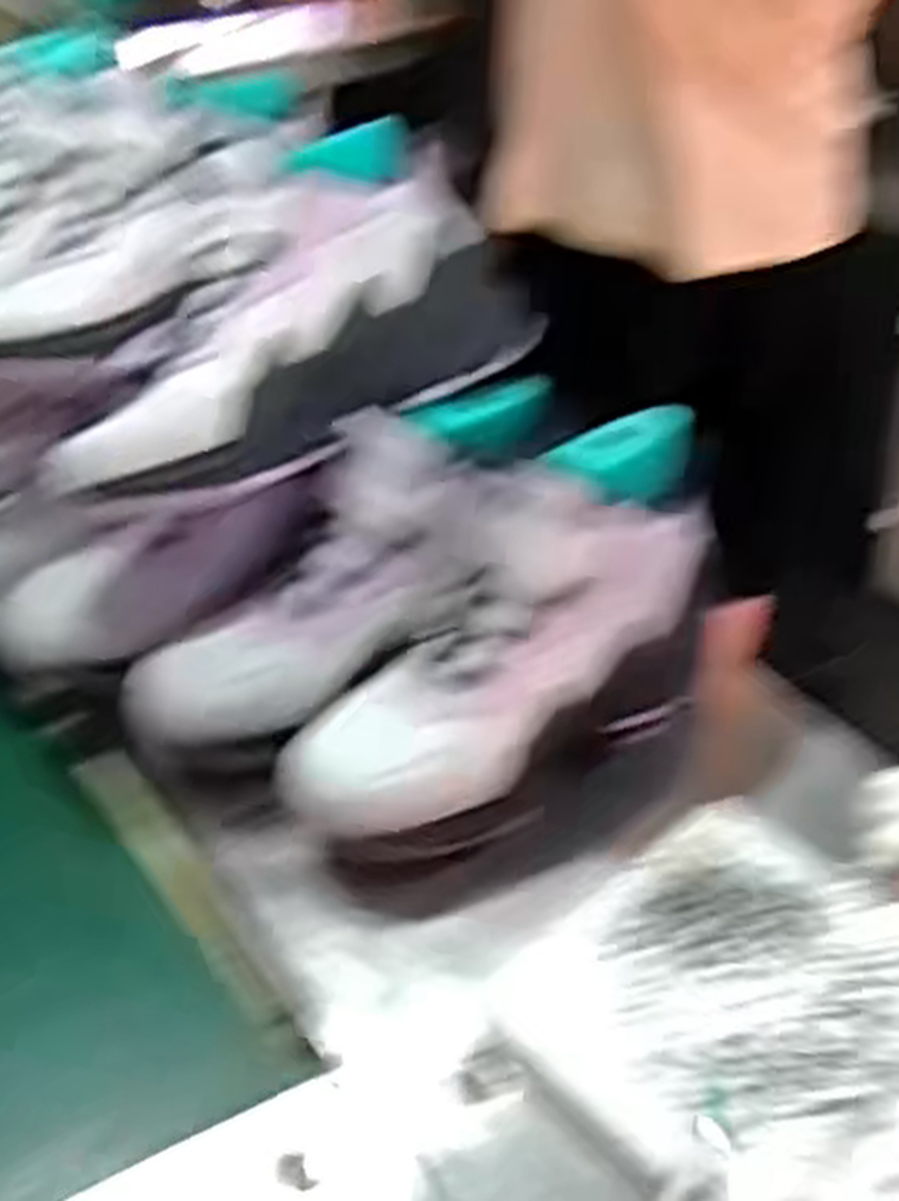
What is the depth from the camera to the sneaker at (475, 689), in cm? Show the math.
Edge pixels: (286, 810), (704, 503)
True size across the line of sight ≈ 23.9 cm
Apparent size = √((704 − 286)² + (810 − 503)²) = 519 px
Focal length ≈ 1350 px
Depth = focal length × true size ÷ apparent size = 1350 × 23.9 ÷ 519 = 62.2 cm
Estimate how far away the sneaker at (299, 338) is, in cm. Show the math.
Edge pixels: (54, 487), (492, 249)
True size across the line of sight ≈ 24.1 cm
Apparent size = √((492 − 54)² + (487 − 249)²) = 498 px
Depth = focal length × true size ÷ apparent size = 1350 × 24.1 ÷ 498 = 65.3 cm
